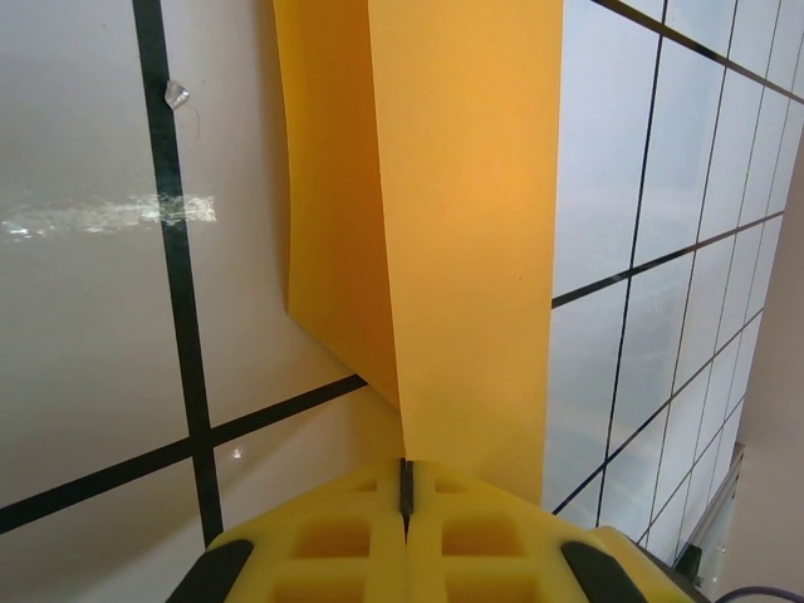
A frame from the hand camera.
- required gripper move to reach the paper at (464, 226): 0.5 in to the right / 1.6 in up / 1.4 in forward
